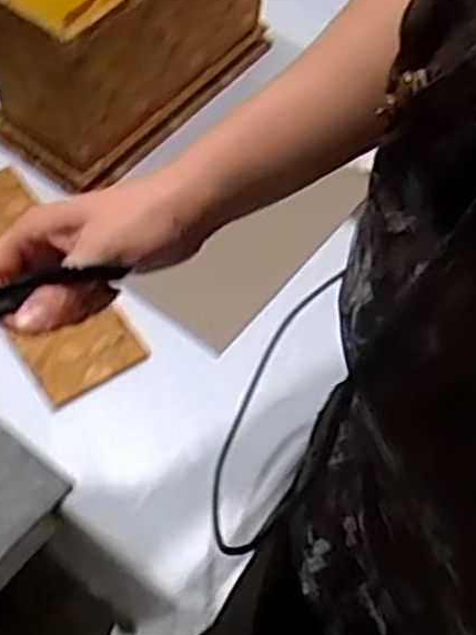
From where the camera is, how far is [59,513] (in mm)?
700

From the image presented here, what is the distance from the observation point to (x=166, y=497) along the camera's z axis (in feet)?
2.394

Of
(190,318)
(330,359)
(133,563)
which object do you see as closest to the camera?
(133,563)

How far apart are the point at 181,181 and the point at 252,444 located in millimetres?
369

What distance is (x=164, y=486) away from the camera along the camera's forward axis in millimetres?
735

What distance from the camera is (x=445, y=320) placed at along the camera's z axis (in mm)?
271

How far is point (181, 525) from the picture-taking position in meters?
0.717

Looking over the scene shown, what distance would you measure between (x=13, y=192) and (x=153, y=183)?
47.2 centimetres

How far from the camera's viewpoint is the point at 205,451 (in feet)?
2.477

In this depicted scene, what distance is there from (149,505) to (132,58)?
43.9cm

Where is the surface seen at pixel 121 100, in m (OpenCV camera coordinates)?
(-0.122, -0.223, 0.861)

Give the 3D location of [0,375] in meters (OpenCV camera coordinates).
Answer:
(-0.225, 0.055, 0.763)

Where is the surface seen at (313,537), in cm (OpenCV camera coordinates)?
(5.4, 16.0, 59.9)

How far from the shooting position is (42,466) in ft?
2.358

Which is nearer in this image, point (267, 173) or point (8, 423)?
point (267, 173)

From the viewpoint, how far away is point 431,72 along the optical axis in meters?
0.277

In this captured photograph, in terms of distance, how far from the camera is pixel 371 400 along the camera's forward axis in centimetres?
30.8

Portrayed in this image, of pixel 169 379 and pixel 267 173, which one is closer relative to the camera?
pixel 267 173

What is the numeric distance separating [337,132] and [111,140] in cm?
46.5

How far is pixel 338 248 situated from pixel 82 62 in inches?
12.10

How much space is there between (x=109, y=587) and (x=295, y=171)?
505mm

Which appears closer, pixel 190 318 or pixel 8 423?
pixel 8 423

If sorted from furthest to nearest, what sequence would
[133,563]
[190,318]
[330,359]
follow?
[190,318] → [330,359] → [133,563]
